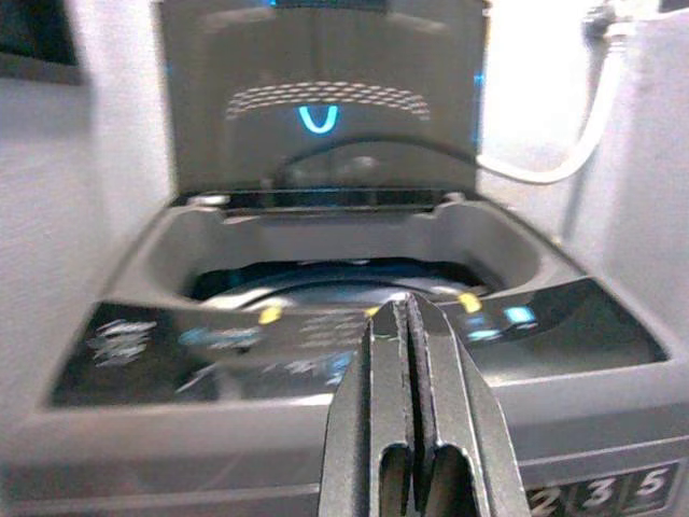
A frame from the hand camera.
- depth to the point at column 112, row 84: 0.687 meters
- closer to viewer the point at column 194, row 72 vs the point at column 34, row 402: the point at column 34, row 402
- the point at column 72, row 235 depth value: 0.610 meters
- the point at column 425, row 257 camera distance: 0.631 meters
